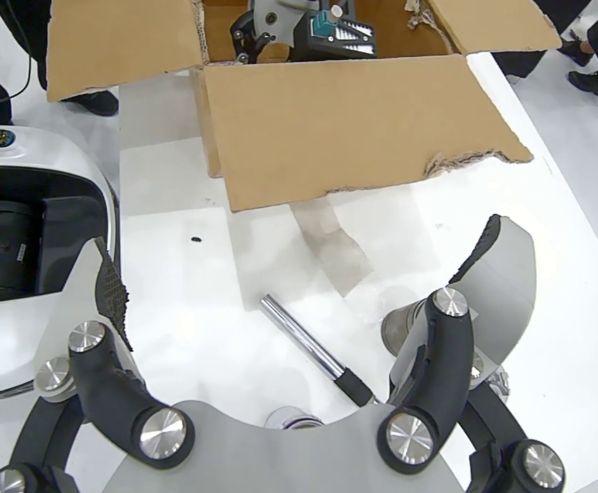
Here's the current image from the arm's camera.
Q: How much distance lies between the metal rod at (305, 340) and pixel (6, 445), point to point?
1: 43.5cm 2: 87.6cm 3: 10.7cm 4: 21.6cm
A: 2
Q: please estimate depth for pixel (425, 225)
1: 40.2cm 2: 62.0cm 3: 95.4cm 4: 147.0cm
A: 1
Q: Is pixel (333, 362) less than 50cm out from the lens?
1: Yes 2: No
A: 1
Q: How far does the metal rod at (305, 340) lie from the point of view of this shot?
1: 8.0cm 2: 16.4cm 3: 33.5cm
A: 3
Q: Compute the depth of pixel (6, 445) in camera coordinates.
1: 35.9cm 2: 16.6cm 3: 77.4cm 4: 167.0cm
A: 3
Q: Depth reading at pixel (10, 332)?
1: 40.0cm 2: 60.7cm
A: 2
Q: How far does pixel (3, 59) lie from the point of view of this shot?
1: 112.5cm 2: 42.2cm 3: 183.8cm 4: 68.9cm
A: 1
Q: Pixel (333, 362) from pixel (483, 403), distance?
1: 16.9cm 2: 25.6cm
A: 2
